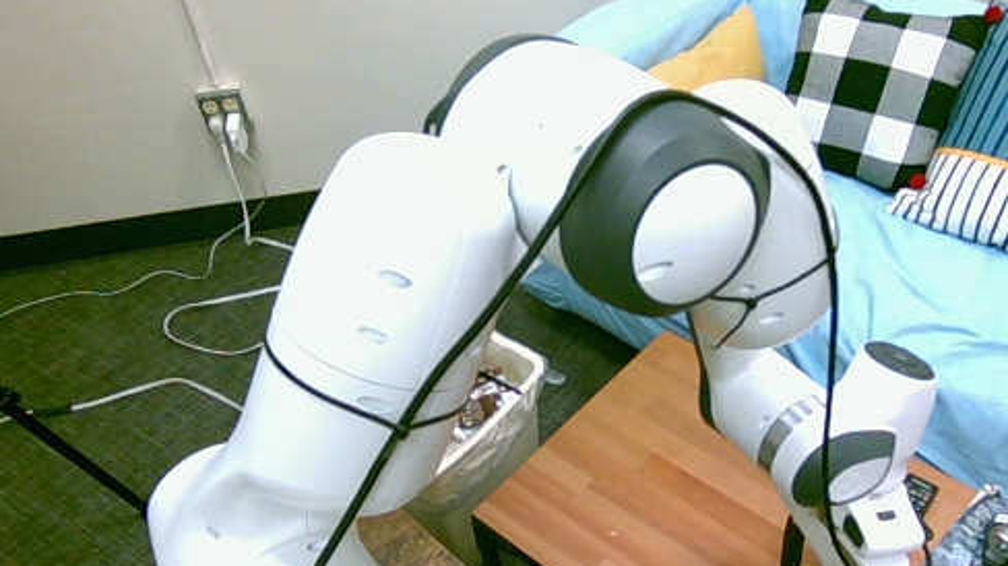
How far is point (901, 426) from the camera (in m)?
0.719
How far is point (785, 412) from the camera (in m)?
0.705
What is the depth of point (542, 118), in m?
0.389
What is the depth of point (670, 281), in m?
0.371
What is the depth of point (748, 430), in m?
0.727
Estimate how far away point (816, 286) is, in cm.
51.4
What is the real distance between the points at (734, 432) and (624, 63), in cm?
41.1
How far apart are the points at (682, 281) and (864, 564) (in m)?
0.497
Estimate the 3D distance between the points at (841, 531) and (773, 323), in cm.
34.8
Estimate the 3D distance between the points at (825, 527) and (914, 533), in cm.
10.2
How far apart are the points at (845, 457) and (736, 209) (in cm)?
37.0
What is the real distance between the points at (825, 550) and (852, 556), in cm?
4.6
